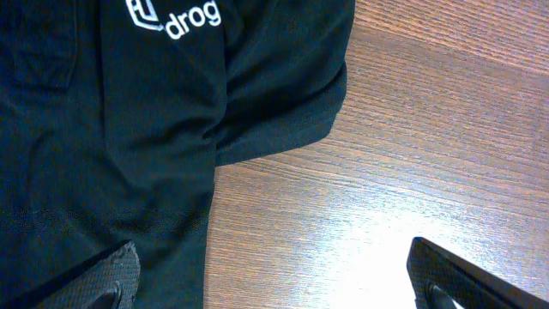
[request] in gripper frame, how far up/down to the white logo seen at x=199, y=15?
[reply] Up by 2.9 inches
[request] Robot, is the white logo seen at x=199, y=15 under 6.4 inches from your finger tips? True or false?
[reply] True
